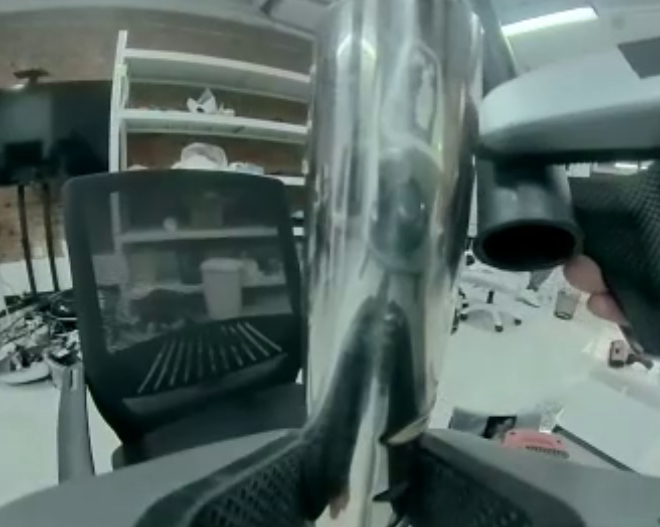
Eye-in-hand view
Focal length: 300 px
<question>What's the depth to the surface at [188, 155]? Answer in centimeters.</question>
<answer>220.4</answer>
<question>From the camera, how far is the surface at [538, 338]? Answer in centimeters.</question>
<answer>218.5</answer>
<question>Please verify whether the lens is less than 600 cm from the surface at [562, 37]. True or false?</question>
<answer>True</answer>
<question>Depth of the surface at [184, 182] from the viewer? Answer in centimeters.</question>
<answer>63.5</answer>
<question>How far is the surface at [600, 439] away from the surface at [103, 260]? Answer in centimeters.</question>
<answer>187.7</answer>
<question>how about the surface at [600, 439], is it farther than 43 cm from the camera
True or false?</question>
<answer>True</answer>
